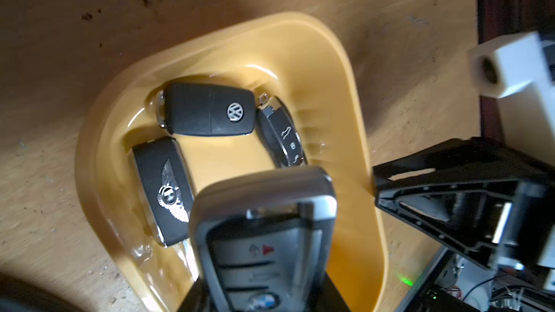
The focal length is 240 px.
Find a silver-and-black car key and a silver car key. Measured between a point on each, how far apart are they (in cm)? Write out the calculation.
Silver-and-black car key: at (279, 134), depth ≈ 19.1 cm
Silver car key: at (262, 220), depth ≈ 6.9 cm
Gap in the image plane ≈ 3.1 cm
Depth gap = 19.1 − 6.9 = 12.2 cm
Distance = √(gap in the image plane² + depth gap²) = √(3.1² + 12.2²) = 12.6 cm
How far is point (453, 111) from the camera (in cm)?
41.5
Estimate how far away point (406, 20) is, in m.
0.310
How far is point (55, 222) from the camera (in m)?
0.141
